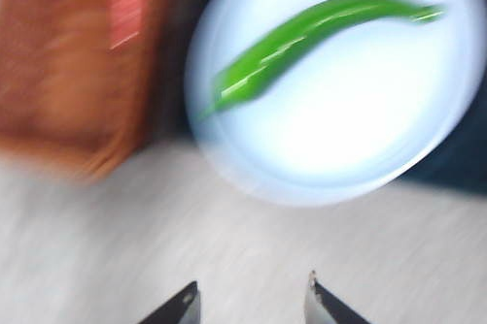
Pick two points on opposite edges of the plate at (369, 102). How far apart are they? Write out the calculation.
Actual size ≈ 22.4 cm
Edges: (186, 90), (476, 90)
Size in pixels = 476 - 186 = 290 px
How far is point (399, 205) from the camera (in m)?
0.301
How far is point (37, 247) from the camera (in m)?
0.445
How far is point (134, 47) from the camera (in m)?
0.330
